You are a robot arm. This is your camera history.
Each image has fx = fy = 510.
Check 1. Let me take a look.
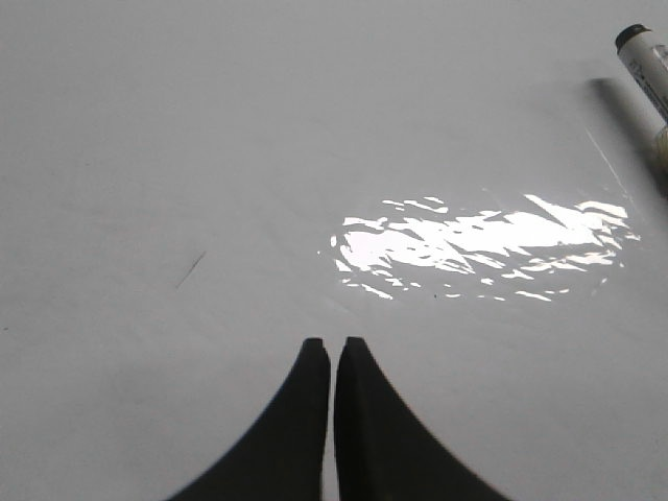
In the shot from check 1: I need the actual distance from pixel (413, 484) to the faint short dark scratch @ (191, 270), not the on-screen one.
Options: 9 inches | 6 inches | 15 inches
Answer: 6 inches
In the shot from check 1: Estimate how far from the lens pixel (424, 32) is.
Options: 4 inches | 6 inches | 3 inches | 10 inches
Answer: 10 inches
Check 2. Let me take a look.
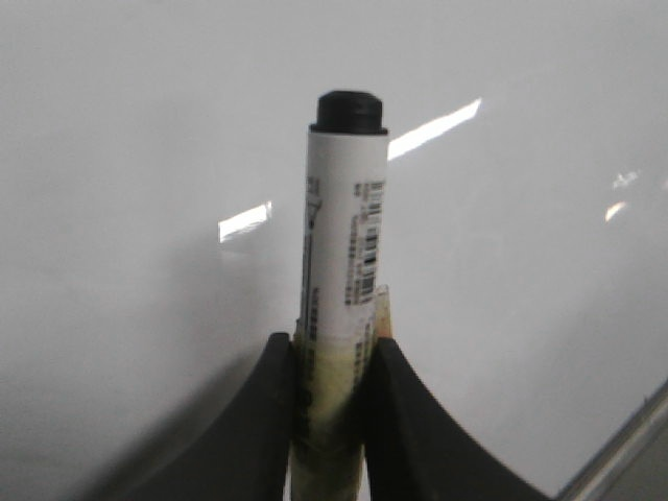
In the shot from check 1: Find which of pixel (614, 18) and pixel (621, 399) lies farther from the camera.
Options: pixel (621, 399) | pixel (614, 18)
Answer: pixel (614, 18)
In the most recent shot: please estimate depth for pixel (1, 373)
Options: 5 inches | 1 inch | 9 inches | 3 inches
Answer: 5 inches
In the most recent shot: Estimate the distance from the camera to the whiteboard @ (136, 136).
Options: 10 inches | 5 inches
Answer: 5 inches
